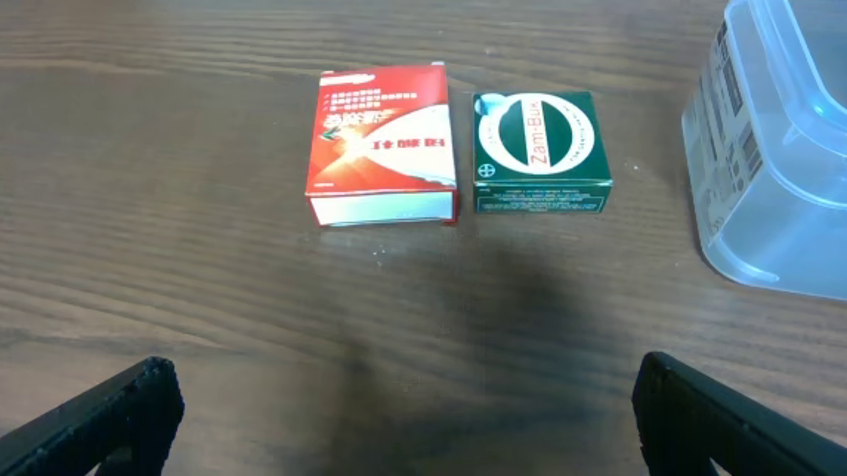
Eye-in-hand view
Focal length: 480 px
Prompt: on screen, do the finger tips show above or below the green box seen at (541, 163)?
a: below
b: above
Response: a

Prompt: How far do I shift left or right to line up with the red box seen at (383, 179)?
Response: left: 0.5cm

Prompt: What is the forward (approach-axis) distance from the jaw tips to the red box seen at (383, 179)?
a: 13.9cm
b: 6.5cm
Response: a

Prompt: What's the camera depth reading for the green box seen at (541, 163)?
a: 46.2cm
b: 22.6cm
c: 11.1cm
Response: b

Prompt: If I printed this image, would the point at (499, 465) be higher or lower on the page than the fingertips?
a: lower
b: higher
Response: a

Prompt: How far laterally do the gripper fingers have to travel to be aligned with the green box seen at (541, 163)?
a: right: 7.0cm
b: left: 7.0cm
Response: a

